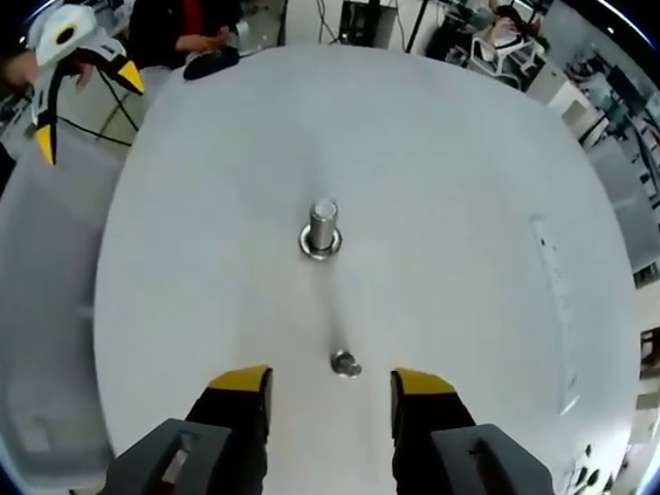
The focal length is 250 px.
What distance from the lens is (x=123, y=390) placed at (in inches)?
6.07

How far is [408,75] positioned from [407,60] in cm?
9.0

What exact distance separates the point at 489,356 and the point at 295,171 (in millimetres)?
288

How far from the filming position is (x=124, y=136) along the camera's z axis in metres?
0.27

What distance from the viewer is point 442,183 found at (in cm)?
27.5

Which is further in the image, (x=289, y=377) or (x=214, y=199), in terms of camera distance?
(x=214, y=199)

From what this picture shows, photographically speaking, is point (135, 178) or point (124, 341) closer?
point (124, 341)

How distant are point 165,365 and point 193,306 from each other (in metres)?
0.07

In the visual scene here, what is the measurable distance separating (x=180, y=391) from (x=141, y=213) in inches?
7.93

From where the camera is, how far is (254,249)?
0.731 feet

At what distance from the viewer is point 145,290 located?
197 millimetres

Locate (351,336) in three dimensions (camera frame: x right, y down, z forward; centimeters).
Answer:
(1.9, 7.5, 20.2)

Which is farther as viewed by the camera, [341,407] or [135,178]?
[135,178]

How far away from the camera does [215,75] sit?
0.34 metres

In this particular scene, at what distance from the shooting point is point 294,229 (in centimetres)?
23.4

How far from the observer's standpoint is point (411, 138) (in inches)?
11.80

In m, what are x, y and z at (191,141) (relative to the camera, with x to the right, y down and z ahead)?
(-0.181, -0.145, 0.271)
